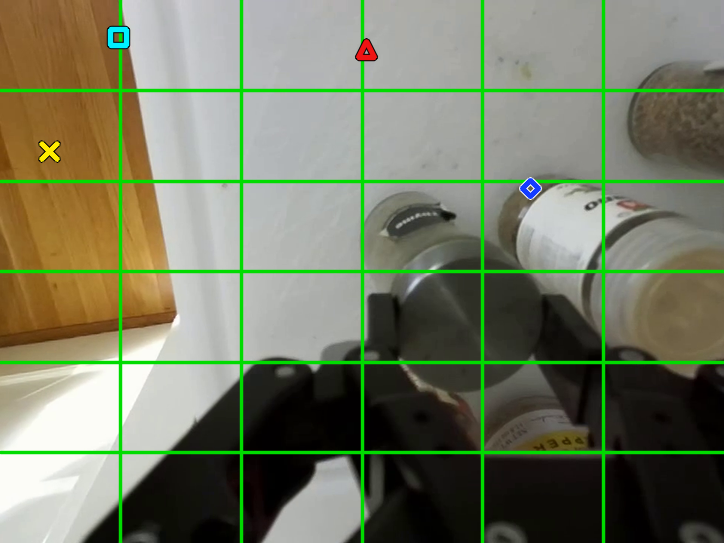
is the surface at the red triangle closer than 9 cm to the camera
No
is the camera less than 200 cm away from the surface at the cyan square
Yes
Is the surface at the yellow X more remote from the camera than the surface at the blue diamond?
Yes
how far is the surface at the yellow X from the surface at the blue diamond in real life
114.5 cm
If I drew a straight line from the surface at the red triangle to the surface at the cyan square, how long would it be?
102.2 cm
